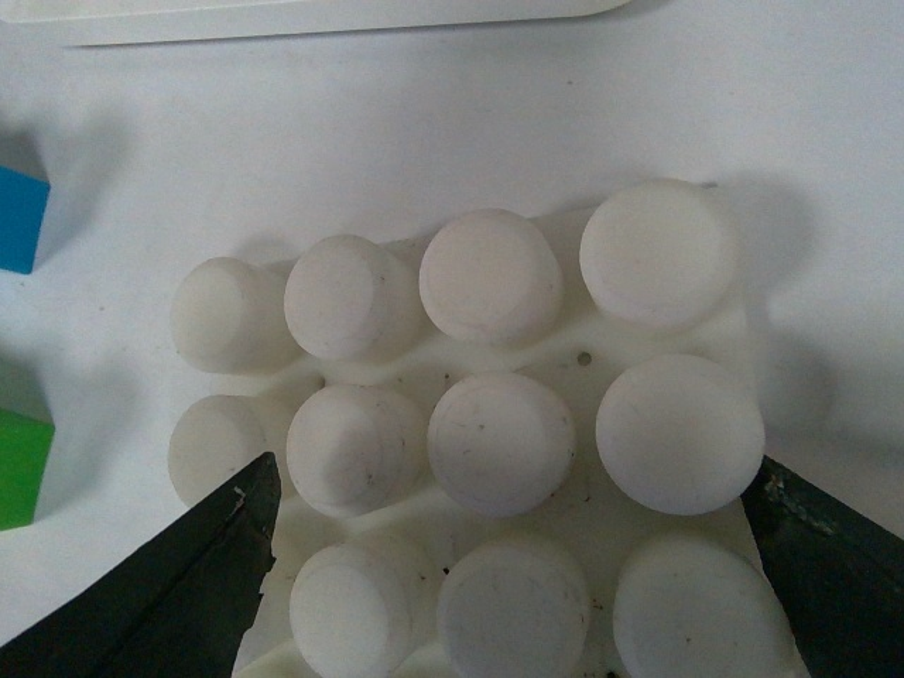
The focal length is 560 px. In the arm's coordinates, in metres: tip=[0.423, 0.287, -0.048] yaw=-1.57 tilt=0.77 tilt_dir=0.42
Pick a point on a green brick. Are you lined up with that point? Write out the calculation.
Green brick: pixel (26, 438)
Where the gripper would land if it went straight down: (496, 472)
Gap right in the picture ≈ -0.152 m
Gap up in the picture ≈ 0.003 m
Picture right, in the arm's axes = (cos(yaw), sin(yaw)) = (cos(-1.57), sin(-1.57)) = (0.001, -1.000)
Picture up, in the arm's axes = (-sin(yaw), cos(yaw)) = (1.000, 0.001)
Move = gap right * picture right + gap up * picture up = -0.152 * (0.001, -1.000) + 0.003 * (1.000, 0.001) = (0.003, 0.152) m
New position = tip + move = (0.423, 0.287) + (0.003, 0.152) = (0.426, 0.439) m
Distance to move = sqrt(0.003^2 + 0.152^2) = 0.152 m
Lined up (within 0.02 m)? 0.152 >= 0.02, so no
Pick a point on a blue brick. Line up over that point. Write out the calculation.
Blue brick: pixel (23, 194)
Where the gripper would land if it went straight down: (496, 472)
Gap right in the picture ≈ -0.163 m
Gap up in the picture ≈ 0.081 m
Picture right, in the arm's axes = (cos(yaw), sin(yaw)) = (cos(-1.57), sin(-1.57)) = (0.001, -1.000)
Picture up, in the arm's axes = (-sin(yaw), cos(yaw)) = (1.000, 0.001)
Move = gap right * picture right + gap up * picture up = -0.163 * (0.001, -1.000) + 0.081 * (1.000, 0.001) = (0.081, 0.163) m
New position = tip + move = (0.423, 0.287) + (0.081, 0.163) = (0.504, 0.450) m
Distance to move = sqrt(0.081^2 + 0.163^2) = 0.182 m
Lined up already (within 0.02 m)? 0.182 >= 0.02, so no
